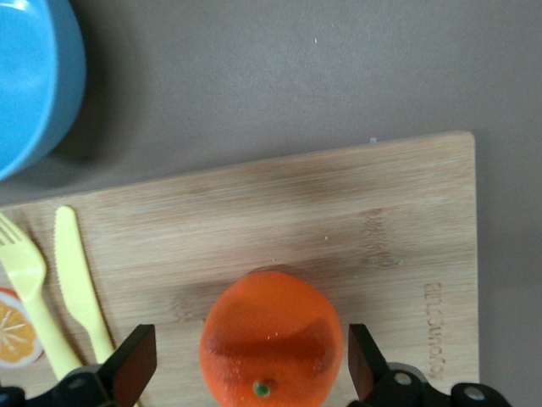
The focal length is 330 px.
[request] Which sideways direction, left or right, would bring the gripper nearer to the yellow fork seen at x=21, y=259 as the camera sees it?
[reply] left
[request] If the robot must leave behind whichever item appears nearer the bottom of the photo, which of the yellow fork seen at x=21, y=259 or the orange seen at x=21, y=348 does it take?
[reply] the yellow fork
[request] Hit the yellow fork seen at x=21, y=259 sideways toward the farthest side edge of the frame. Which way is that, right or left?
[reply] right
